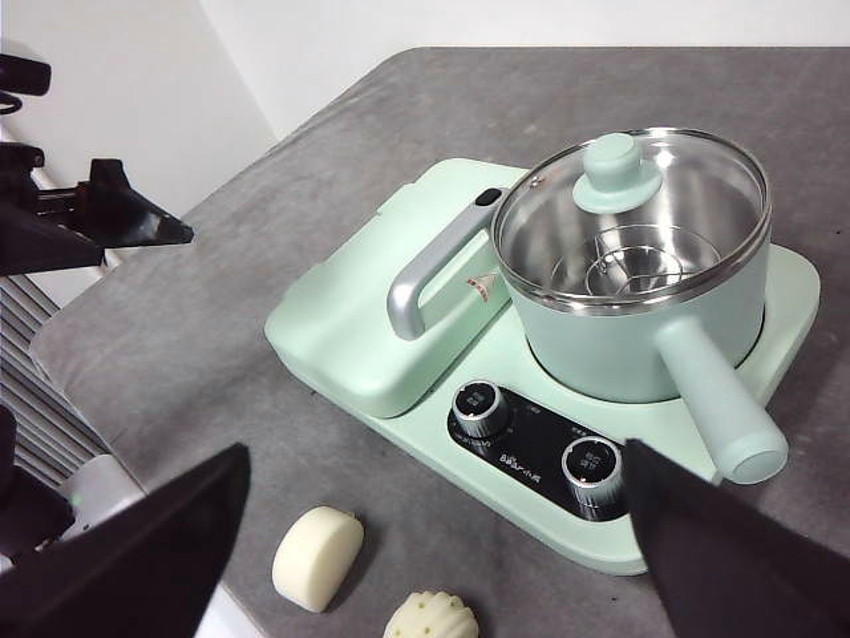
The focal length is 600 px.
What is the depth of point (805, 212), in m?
0.497
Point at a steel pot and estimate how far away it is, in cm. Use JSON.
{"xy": [630, 242], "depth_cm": 36.4}
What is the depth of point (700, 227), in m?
0.361
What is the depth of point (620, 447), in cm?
34.6
